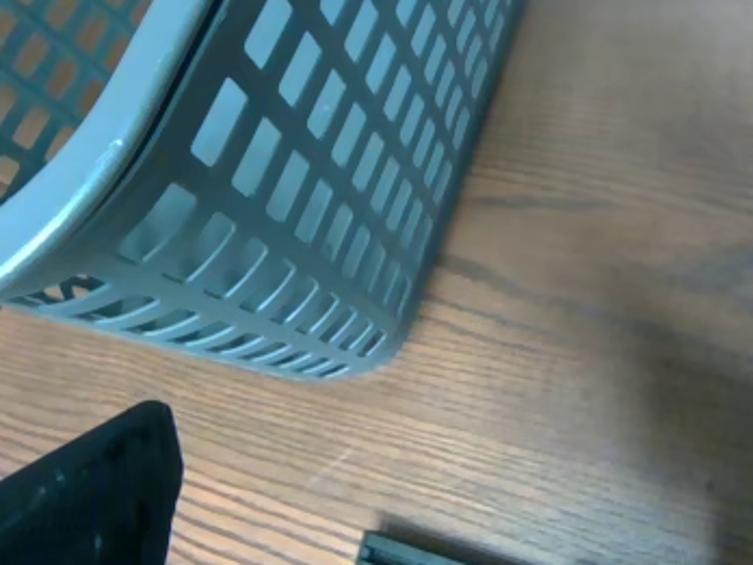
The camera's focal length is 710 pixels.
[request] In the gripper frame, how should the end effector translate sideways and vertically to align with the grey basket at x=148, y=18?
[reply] left: 0.081 m / up: 0.035 m
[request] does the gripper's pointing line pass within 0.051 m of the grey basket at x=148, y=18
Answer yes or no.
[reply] no
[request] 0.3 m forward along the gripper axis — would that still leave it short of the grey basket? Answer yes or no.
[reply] no
